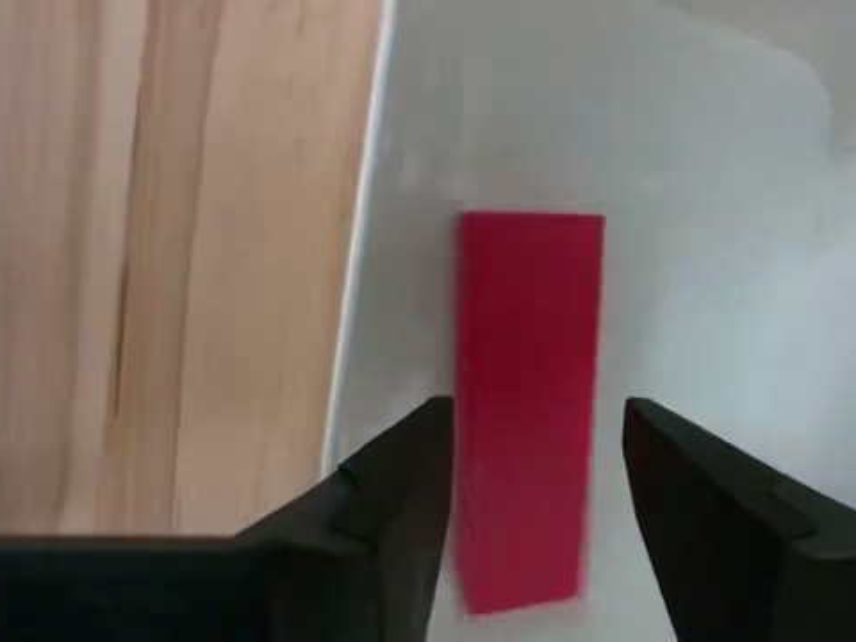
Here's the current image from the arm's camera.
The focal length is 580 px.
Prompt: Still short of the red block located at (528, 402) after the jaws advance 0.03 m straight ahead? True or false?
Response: False

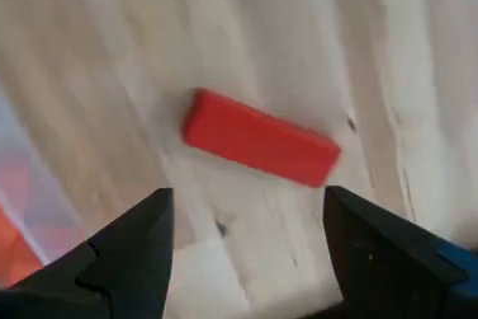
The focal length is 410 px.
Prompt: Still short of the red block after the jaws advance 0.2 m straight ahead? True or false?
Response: False

